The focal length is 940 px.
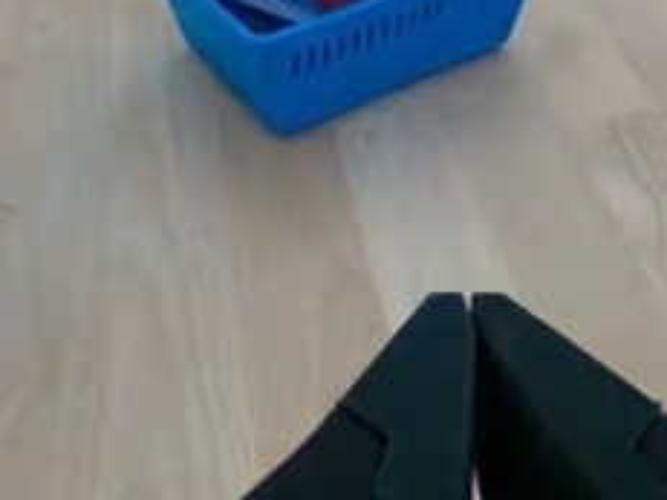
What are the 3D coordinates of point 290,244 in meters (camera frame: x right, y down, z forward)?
(-0.015, -0.003, 0.340)

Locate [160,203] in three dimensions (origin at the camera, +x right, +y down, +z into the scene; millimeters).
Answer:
(-65, -18, 359)

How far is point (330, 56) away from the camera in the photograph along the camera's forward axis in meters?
0.360

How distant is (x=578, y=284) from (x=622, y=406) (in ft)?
0.835

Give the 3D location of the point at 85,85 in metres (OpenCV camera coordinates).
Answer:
(-0.109, -0.073, 0.414)

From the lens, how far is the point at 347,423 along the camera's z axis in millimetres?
74

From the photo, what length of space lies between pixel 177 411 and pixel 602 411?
231 millimetres

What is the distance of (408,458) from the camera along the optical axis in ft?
0.221

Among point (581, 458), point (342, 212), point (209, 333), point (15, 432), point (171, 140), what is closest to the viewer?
point (581, 458)

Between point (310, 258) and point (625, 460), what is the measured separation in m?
0.271

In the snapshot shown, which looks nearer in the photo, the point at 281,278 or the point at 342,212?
the point at 281,278

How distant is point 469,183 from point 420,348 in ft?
0.916

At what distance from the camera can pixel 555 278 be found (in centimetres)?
32.4

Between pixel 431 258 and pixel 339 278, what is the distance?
0.034m

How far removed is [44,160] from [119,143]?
0.098 feet

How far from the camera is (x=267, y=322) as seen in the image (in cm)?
31.5

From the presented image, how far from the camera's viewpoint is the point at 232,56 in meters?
0.369

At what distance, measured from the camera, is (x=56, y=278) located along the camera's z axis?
13.09 inches

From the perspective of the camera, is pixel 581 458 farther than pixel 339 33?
No

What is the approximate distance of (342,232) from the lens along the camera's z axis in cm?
34.4

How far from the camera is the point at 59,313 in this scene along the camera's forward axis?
0.322 metres

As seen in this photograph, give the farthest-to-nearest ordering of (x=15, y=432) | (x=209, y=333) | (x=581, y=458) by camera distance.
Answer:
(x=209, y=333) → (x=15, y=432) → (x=581, y=458)

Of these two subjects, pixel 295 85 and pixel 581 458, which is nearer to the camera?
pixel 581 458
